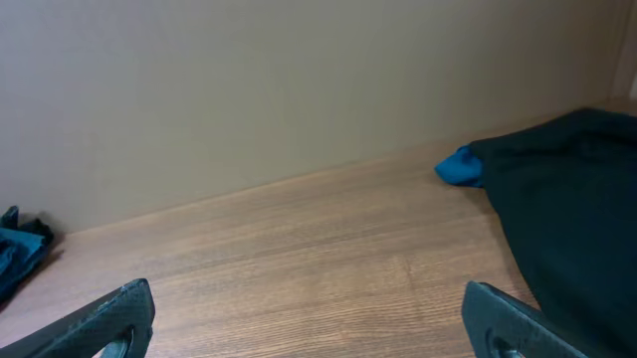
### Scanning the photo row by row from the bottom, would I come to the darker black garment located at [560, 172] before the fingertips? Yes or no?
No.

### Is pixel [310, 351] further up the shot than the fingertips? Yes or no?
No.

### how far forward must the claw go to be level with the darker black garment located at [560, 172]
Something like 27.5 centimeters.

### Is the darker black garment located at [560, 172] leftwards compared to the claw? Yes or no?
no

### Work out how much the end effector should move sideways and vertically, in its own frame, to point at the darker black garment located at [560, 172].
The gripper should go 28.6 centimeters to the right and 7.9 centimeters down.

